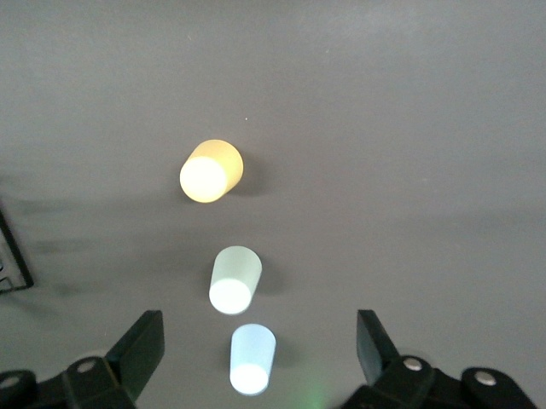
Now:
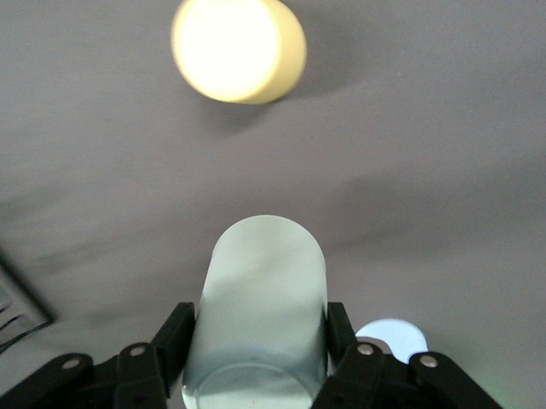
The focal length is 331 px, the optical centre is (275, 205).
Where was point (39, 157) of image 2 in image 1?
[67, 181]
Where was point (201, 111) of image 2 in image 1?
[178, 185]
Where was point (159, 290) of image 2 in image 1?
[118, 279]
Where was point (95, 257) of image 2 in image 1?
[80, 249]
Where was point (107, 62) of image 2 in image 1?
[131, 145]
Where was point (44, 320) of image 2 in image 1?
[23, 284]
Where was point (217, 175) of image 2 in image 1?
[177, 220]
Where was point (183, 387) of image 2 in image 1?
moved
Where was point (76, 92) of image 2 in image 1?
[106, 154]
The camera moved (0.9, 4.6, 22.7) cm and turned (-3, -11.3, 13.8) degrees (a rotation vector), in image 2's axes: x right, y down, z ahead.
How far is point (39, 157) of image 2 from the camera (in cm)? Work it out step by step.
Match in image 1: (67, 181)
Lens distortion: small
With the camera's turn undone = (67, 181) rotated by (3, 11.3, -13.8) degrees = (147, 205)
Parallax in x = 147 − 39 = 108 px
Pixels from centre = 147 − 275 = -128 px
Depth = (focal length × move right − pixels from centre × move ahead) / parallax = (331 × 0.9 − (-128) × 22.7) / 108 = (297.9 − (-2905.6)) / 108 = 3203.5 / 108 = 29.7 cm
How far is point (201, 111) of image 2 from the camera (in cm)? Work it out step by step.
Match in image 1: (178, 185)
Lens distortion: small
With the camera's turn undone = (178, 185) rotated by (3, 11.3, -13.8) degrees = (241, 184)
Parallax in y = 184 − 111 = 73 px
Pixels from centre = 184 − 205 = -21 px
Depth = (focal length × move down − pixels from centre × move ahead) / parallax = (331 × 4.6 − (-21) × 22.7) / 73 = (1522.6 − (-476.7)) / 73 = 1999.3 / 73 = 27.4 cm
